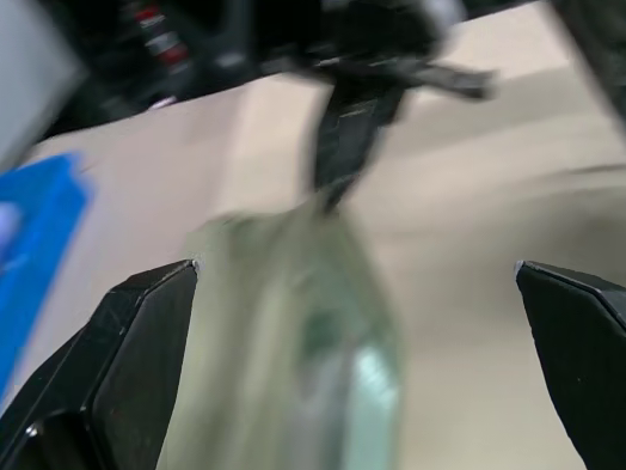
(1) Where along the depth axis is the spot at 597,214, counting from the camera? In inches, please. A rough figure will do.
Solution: 14
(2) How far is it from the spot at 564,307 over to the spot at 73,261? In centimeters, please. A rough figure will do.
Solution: 55
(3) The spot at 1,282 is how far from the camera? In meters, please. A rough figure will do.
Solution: 0.45
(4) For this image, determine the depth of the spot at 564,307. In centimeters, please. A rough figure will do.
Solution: 9
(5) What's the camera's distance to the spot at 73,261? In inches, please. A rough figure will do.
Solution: 21
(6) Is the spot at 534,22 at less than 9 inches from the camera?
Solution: no
